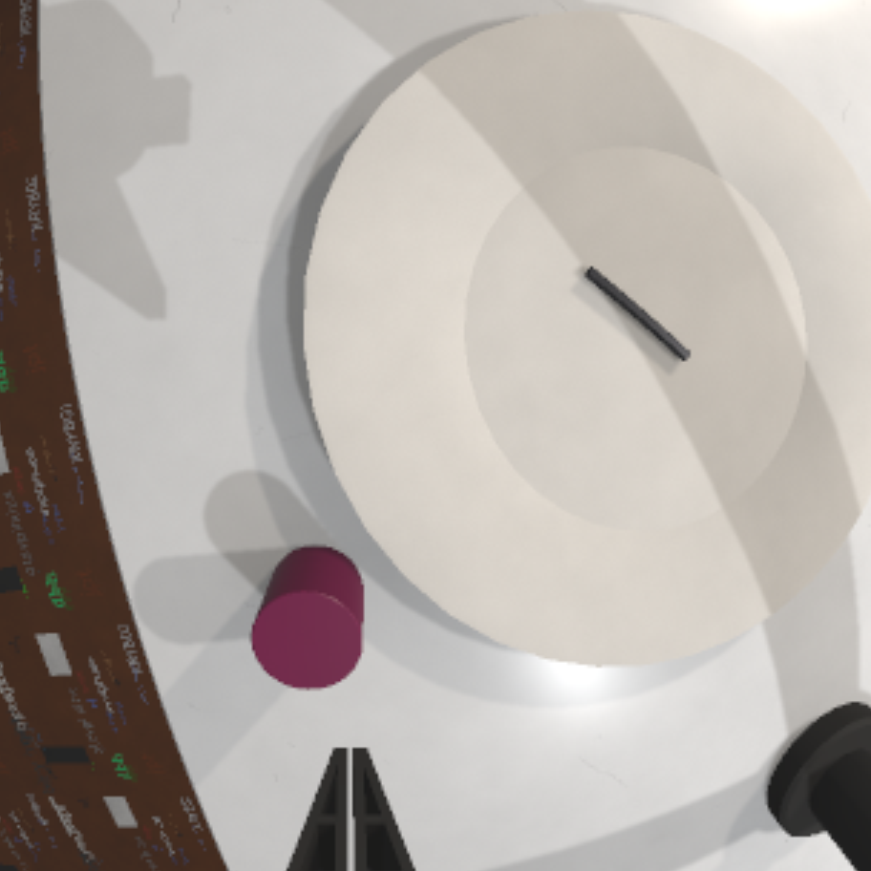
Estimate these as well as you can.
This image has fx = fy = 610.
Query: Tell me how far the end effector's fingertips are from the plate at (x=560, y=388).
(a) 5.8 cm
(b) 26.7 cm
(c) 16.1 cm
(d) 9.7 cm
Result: (c)
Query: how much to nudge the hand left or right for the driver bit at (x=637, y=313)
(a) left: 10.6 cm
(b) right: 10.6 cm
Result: (b)
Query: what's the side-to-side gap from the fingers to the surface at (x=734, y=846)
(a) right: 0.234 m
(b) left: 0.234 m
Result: (a)
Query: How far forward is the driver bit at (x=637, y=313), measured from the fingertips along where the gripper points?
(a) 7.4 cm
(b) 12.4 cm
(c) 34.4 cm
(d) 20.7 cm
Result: (b)
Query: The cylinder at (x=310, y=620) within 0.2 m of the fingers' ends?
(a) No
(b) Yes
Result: (b)
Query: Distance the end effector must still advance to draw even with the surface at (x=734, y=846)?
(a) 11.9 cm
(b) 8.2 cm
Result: (a)
